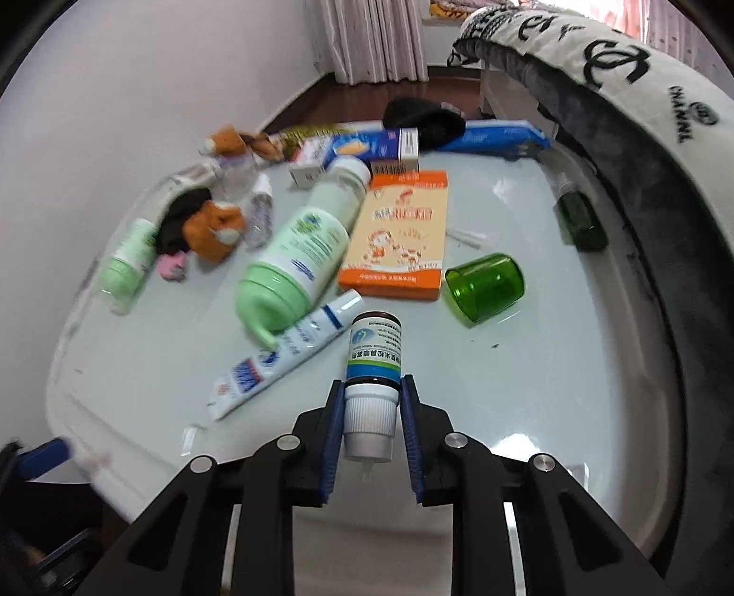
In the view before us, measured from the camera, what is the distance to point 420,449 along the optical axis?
0.074 meters

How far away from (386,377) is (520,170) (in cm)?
24.9

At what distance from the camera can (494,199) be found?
0.220 metres

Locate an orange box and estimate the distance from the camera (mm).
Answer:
(399,236), 189 mm

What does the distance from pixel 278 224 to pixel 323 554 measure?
0.250m

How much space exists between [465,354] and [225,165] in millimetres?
290

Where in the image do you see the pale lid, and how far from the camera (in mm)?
(369, 421), 103 mm

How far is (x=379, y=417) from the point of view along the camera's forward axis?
0.341ft

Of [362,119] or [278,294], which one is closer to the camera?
[278,294]

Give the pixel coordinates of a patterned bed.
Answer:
(654,109)

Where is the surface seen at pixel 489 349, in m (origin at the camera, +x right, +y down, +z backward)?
(0.071, 0.029, -0.155)

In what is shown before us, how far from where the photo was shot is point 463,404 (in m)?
0.141

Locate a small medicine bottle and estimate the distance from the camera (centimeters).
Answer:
(373, 363), 11.3 centimeters

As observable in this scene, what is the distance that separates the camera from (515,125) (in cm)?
23.1

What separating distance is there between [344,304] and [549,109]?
1.169 feet

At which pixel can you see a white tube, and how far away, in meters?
(286, 354), 0.160 meters

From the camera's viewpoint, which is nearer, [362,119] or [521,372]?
[521,372]

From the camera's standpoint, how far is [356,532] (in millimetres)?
110

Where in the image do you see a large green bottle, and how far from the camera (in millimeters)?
(296, 255), 165 millimeters

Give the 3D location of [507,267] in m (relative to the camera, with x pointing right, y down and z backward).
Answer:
(0.085, -0.019, -0.159)

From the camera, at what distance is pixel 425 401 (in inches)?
5.72

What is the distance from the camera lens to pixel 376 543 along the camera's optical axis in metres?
0.106

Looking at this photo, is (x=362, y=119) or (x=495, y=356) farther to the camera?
(x=362, y=119)
